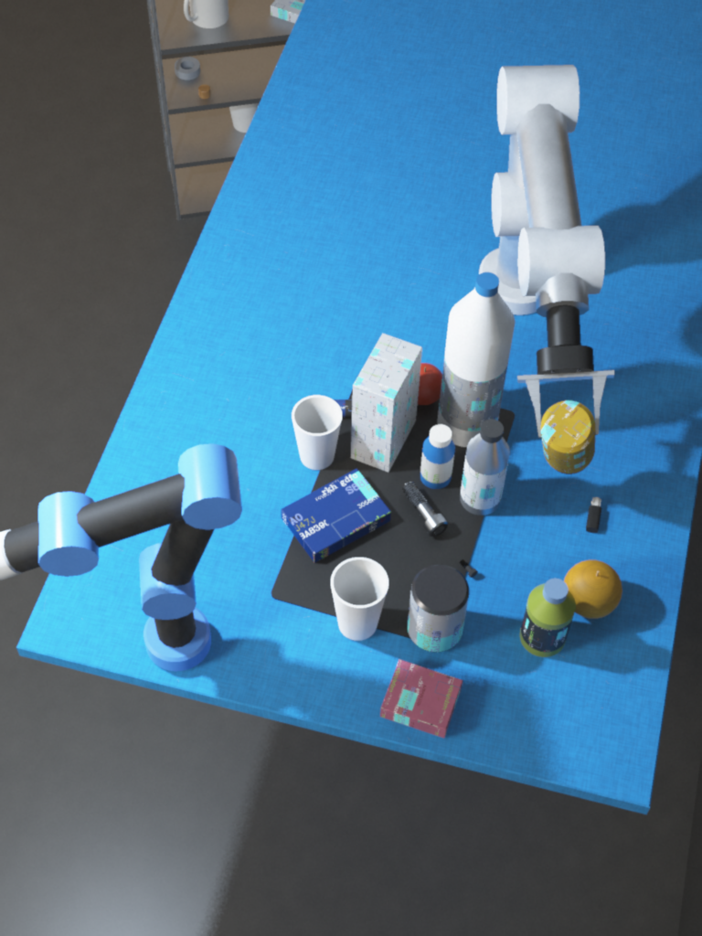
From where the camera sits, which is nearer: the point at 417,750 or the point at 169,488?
the point at 169,488

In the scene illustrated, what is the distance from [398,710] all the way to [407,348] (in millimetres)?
493

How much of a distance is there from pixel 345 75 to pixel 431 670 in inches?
46.83

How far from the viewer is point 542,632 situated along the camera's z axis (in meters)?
1.793

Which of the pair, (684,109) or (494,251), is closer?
(494,251)

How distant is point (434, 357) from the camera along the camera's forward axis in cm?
213.1

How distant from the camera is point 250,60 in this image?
3.295 m

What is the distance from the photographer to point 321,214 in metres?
2.298

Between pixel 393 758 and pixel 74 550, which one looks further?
pixel 393 758

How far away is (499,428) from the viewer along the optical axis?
1.845 metres

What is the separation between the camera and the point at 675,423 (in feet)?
6.785

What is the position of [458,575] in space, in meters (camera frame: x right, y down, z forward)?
(0.137, 0.137, 1.785)

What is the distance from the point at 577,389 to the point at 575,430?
34.2cm

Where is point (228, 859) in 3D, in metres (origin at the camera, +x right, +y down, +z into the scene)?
(-0.226, 0.721, 2.571)

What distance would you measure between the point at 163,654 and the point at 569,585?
21.25 inches

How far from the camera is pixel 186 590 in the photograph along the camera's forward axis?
1.681 meters

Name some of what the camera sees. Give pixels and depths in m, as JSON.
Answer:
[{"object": "bottle", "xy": [484, 470], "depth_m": 1.876}]

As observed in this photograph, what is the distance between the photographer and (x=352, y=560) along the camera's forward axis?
5.892 feet
